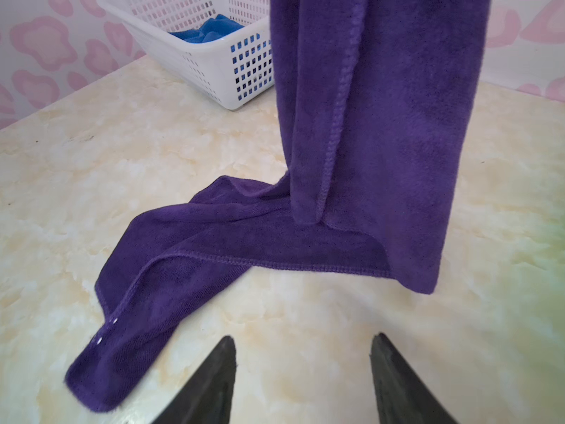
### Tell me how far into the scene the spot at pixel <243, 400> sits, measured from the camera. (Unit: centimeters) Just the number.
18.0

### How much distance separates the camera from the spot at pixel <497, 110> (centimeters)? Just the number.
30.7

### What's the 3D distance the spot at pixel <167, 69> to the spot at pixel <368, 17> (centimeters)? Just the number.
47.4

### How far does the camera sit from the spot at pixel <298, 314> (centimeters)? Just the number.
20.7

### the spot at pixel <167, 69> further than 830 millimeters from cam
No.

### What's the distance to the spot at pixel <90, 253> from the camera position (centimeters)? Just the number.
27.6

